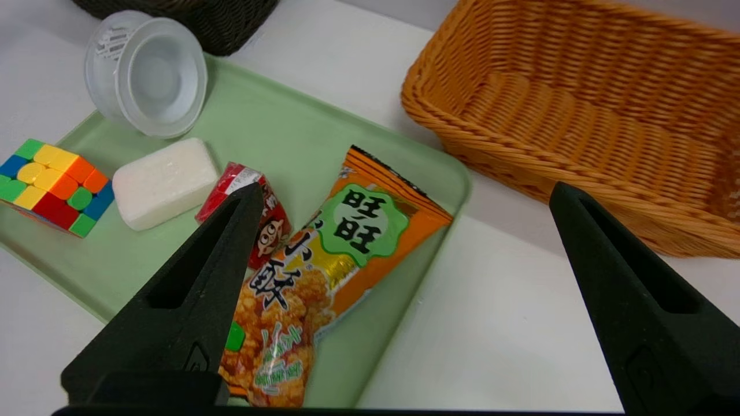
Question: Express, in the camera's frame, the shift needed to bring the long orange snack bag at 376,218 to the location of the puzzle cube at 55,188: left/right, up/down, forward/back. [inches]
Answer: 10.0 left, 0.9 up and 0.7 forward

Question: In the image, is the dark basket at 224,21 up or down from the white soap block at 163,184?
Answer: up

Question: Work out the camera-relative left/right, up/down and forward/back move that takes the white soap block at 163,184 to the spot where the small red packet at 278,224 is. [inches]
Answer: 4.2 right, 1.3 down and 1.1 back

